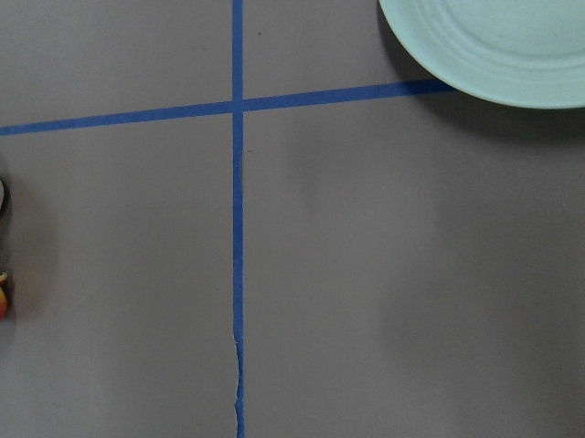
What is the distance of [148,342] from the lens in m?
0.408

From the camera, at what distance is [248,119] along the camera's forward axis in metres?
0.359

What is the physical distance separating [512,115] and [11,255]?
52.0cm

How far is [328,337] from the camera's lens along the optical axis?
33.9 centimetres

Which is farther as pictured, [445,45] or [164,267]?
[164,267]

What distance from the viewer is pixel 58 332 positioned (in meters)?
0.455

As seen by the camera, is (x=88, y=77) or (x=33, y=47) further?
(x=33, y=47)

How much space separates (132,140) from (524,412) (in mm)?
394

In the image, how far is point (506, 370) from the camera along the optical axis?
29.0cm

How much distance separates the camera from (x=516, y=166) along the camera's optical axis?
0.927 ft

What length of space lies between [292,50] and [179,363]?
0.976 ft

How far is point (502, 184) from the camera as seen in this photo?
286 mm

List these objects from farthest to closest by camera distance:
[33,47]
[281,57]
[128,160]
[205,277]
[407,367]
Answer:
1. [33,47]
2. [128,160]
3. [205,277]
4. [281,57]
5. [407,367]

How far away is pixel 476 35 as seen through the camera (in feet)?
0.916

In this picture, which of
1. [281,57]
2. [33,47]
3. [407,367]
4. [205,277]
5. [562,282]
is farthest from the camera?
[33,47]

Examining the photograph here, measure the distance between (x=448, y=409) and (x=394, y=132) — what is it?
0.206 meters

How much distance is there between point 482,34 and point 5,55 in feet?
1.619

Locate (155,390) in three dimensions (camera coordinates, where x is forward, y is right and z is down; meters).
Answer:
(0.407, -0.132, 0.167)

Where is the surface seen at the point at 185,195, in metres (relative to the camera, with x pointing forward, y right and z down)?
(0.386, -0.098, -0.020)

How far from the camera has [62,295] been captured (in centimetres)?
45.0

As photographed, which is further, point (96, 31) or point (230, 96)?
point (96, 31)

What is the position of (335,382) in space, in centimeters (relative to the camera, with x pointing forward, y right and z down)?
(33.8, 3.5, 13.3)

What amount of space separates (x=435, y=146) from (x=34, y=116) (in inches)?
16.46
